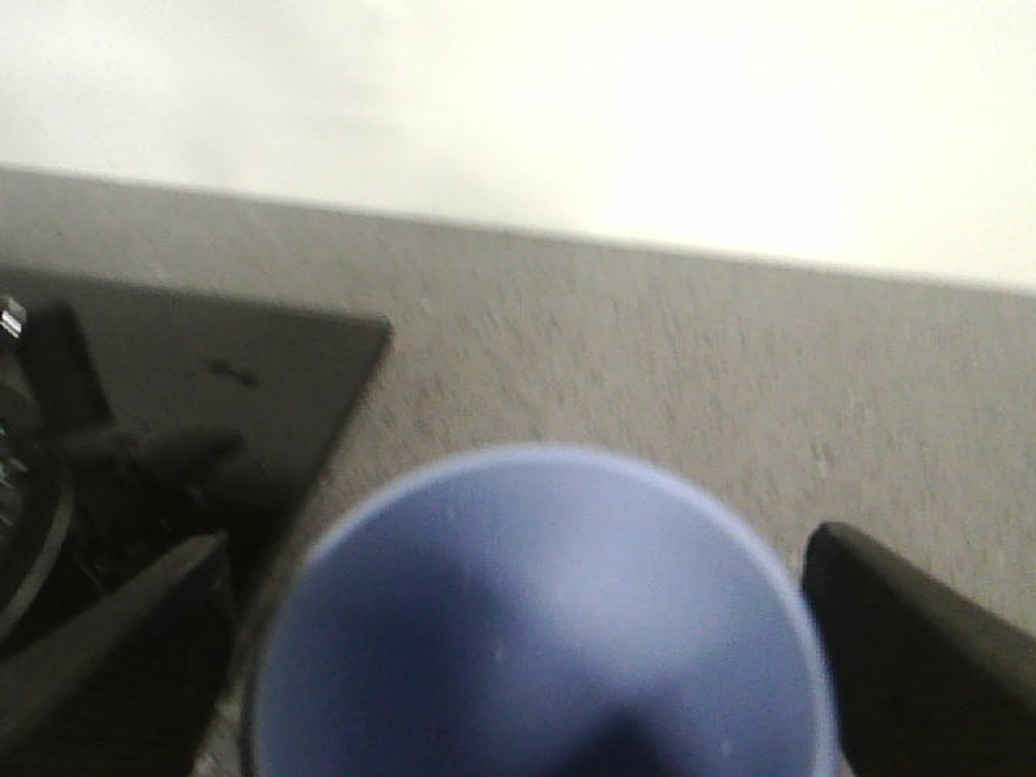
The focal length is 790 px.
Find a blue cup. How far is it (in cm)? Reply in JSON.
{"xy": [534, 611], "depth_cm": 12.9}
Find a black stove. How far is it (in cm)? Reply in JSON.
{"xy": [170, 420], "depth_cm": 29.2}
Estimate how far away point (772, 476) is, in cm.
29.4
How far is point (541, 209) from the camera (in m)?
0.43
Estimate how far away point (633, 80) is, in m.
0.38
